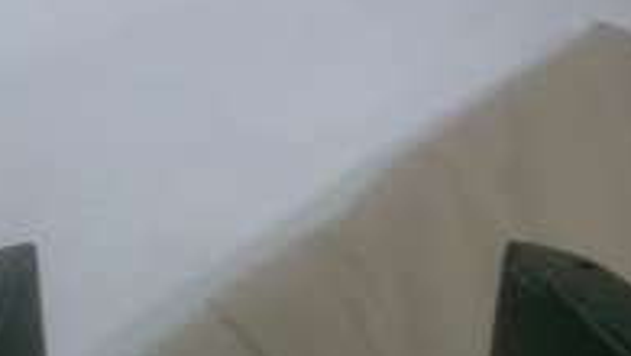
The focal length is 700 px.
What's the depth to the spot at (590, 186)?
Options: 29.8 centimeters | 19.0 centimeters
19.0 centimeters
Which one is more in the foreground, the spot at (82, 270) or the spot at (179, 53)?
Options: the spot at (82, 270) | the spot at (179, 53)
the spot at (82, 270)
i need the depth for the spot at (406, 179)
Options: 7.7 centimeters | 17.3 centimeters | 11.6 centimeters
17.3 centimeters
The spot at (50, 50) — depth?
Options: 17.3 centimeters | 24.3 centimeters | 34.2 centimeters
17.3 centimeters
What's the additional depth of the spot at (208, 273) compared with the spot at (542, 318)?
Options: 2.6 centimeters | 1.3 centimeters | 5.4 centimeters
5.4 centimeters
What distance separates the spot at (179, 53) from the spot at (406, 179)?
Options: 23.8 centimeters | 10.1 centimeters | 15.5 centimeters | 6.6 centimeters
6.6 centimeters
What's the straight distance from the spot at (208, 273) over to the spot at (50, 50)?
Options: 4.5 centimeters | 7.5 centimeters
7.5 centimeters
